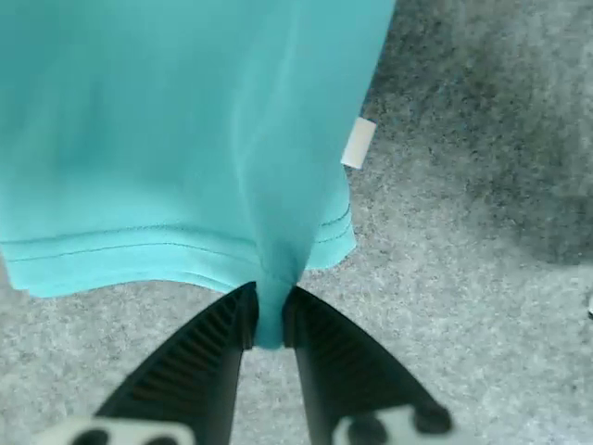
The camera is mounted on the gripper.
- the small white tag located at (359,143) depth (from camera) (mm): 169
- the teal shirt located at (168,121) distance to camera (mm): 146
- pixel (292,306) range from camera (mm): 121
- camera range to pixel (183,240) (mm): 157
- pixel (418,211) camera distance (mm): 185
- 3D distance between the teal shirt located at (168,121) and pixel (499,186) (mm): 141
